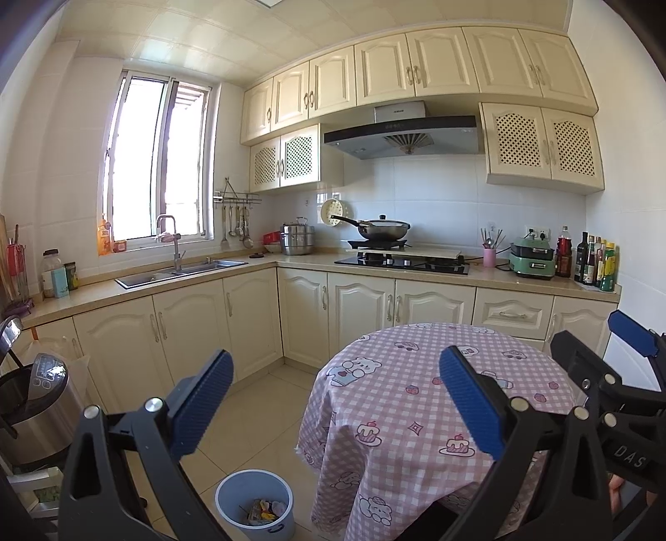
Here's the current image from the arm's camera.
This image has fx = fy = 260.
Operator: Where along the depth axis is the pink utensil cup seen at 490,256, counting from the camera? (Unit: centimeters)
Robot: 132.2 centimeters
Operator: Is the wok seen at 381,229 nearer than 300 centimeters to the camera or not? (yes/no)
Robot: yes
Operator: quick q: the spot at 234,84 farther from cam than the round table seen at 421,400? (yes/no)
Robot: yes
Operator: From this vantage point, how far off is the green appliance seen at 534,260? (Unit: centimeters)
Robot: 95.9 centimeters
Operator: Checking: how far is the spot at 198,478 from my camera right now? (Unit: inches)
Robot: 29.3 inches
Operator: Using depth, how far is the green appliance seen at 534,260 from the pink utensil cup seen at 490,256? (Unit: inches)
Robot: 14.4 inches
